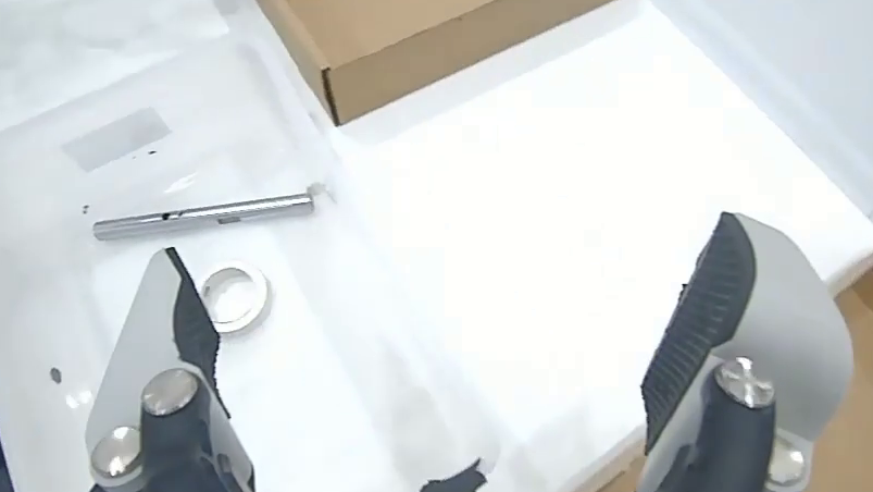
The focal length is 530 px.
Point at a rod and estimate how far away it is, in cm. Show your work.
Pixel: (203, 216)
Endpoints: (93, 232), (313, 200)
Size in pixels = √((313 - 93)² + (232 - 200)²) = 222 px
Physical size ≈ 15.1 cm
Distance = focal length × physical size / size in pixels = 530 × 15.1 / 222 = 36.0 cm
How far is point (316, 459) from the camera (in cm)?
31.0
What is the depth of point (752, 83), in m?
1.260
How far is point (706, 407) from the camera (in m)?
0.075
